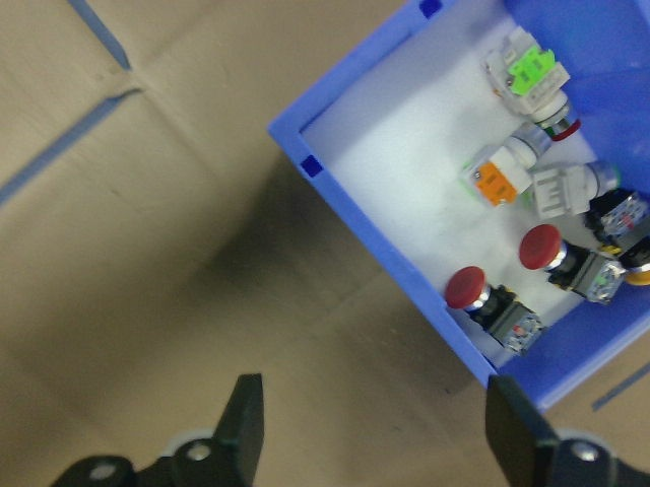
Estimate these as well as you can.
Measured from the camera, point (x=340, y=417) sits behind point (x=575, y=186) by 86mm.
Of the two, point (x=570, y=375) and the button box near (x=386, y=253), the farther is point (x=570, y=375).
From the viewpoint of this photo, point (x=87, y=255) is 380mm away.
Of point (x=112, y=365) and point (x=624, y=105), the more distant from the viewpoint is point (x=112, y=365).
